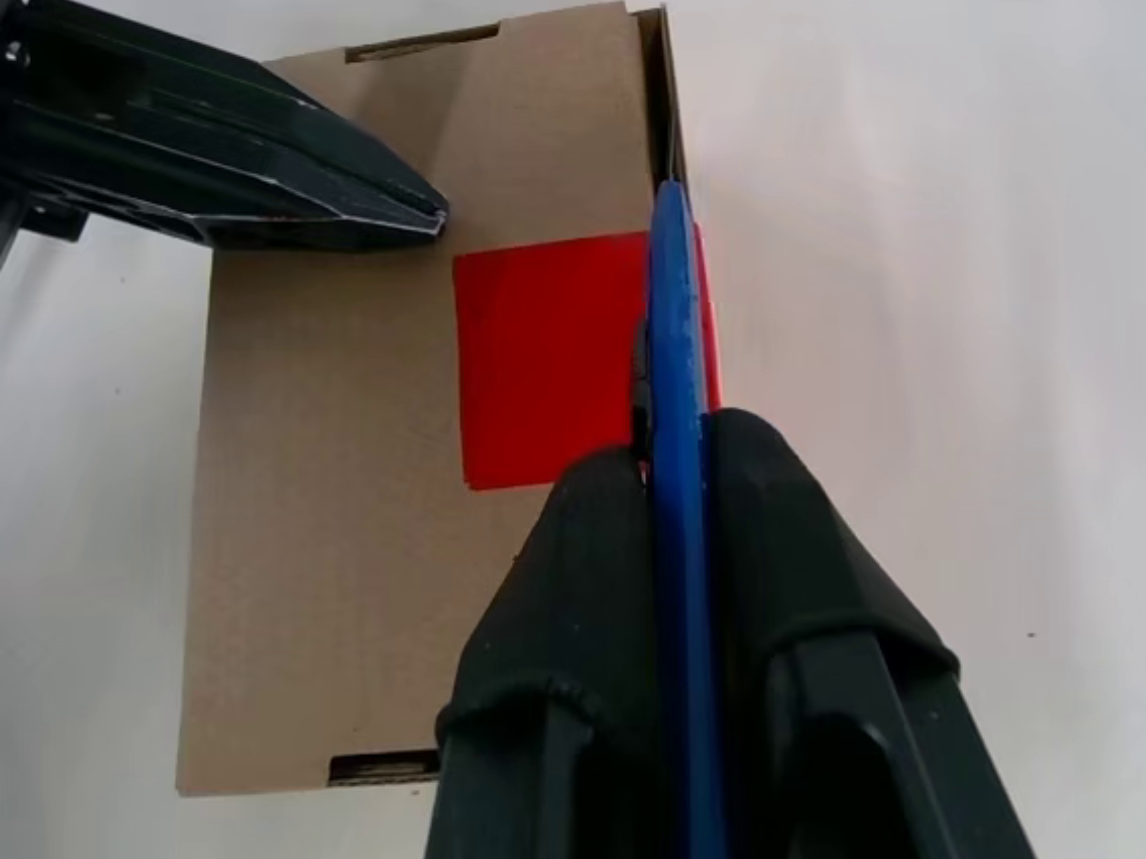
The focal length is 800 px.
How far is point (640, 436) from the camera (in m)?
0.09
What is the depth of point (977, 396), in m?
0.21
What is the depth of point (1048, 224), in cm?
21.6
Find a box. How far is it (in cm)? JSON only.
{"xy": [396, 400], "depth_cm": 13.4}
